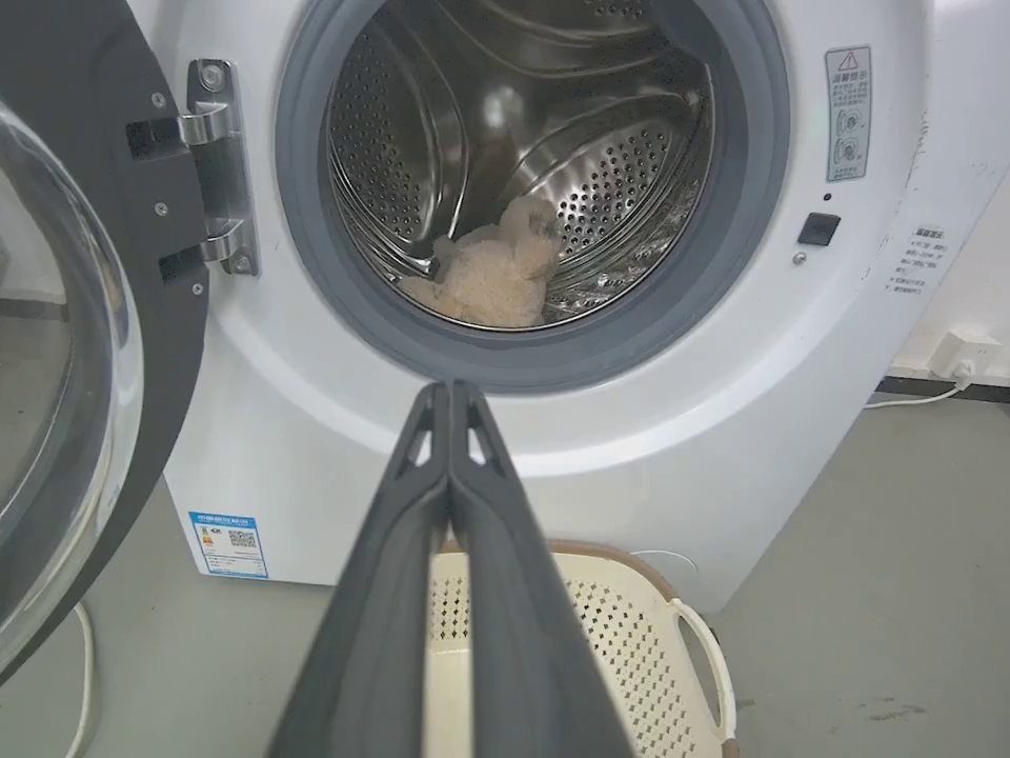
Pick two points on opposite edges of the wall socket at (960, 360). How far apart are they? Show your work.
Physical span ≈ 10.2 cm
Edge pixels: (950, 379), (976, 332)
Span in pixels = √((976 − 950)² + (379 − 332)²) = 54 px
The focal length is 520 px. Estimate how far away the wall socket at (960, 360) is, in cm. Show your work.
Depth = focal length × physical span ÷ span in pixels = 520 × 10.2 ÷ 54 = 98.2 cm
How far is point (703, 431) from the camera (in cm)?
43.5
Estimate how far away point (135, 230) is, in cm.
28.4
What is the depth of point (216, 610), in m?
0.583
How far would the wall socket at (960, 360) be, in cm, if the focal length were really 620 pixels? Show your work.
Depth = focal length × physical span ÷ span in pixels = 620 × 10.2 ÷ 54 = 117.1 cm
